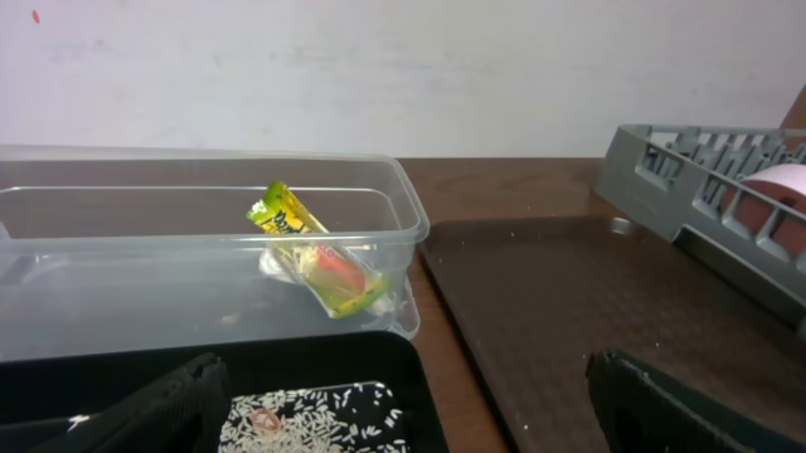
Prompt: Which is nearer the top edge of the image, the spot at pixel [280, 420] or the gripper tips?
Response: the gripper tips

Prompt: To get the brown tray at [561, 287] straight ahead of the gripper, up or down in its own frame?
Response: down

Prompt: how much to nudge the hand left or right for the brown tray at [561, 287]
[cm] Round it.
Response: 15 cm right

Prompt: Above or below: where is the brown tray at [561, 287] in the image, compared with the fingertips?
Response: above

